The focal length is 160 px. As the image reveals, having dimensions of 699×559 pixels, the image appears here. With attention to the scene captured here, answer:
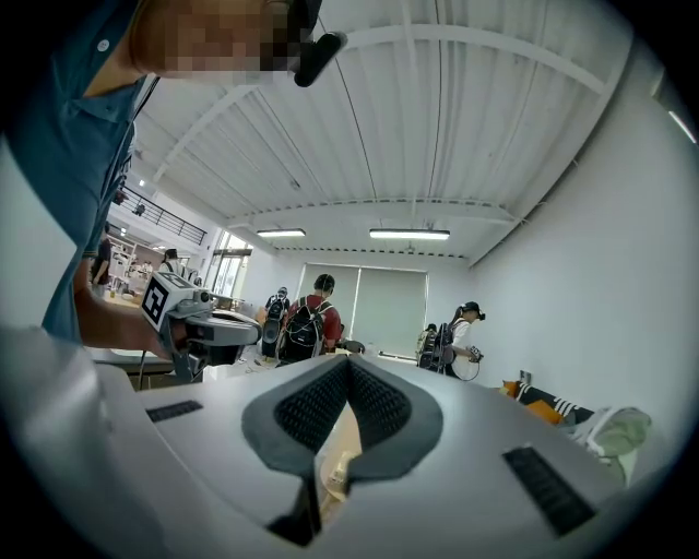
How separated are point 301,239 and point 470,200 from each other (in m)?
3.639

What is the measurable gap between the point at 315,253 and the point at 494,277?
434.2 cm

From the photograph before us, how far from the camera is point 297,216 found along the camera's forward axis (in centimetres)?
266.8

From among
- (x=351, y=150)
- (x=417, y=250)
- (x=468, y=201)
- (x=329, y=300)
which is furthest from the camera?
(x=329, y=300)

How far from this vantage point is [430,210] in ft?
6.589

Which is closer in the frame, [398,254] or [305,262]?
[398,254]

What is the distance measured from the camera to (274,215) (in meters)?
2.832

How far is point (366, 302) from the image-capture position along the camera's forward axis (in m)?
4.129

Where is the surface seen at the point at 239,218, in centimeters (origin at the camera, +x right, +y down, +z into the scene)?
(-246.8, -125.2, 314.0)

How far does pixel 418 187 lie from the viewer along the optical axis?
181.5cm

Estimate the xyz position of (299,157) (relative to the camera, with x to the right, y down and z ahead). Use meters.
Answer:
(-0.593, -1.360, 1.622)

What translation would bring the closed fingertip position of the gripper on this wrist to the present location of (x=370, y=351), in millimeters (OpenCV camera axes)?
(472, 1745, 3581)

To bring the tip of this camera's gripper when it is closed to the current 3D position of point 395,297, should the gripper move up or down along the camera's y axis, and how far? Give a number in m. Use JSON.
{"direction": "down", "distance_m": 0.494}

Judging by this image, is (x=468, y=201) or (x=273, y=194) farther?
(x=273, y=194)

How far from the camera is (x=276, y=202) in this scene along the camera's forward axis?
2557 millimetres

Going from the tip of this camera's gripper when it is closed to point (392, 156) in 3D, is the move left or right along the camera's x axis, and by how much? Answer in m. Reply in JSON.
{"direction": "right", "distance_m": 0.440}

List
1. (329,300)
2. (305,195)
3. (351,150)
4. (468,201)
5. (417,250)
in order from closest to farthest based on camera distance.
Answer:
(351,150), (468,201), (305,195), (417,250), (329,300)

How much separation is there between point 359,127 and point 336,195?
110.2 cm

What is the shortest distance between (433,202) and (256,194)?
2.754 m

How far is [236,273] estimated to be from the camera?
16.580 ft

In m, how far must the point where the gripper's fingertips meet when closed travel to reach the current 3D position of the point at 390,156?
1.933

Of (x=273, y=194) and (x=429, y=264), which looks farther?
(x=429, y=264)

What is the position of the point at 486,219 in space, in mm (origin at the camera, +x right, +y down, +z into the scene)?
(1803, -738, 1771)

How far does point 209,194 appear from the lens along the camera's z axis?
235.6 cm

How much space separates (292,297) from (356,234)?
2624mm

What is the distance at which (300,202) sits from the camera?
251.7cm

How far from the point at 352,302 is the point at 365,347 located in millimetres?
1171
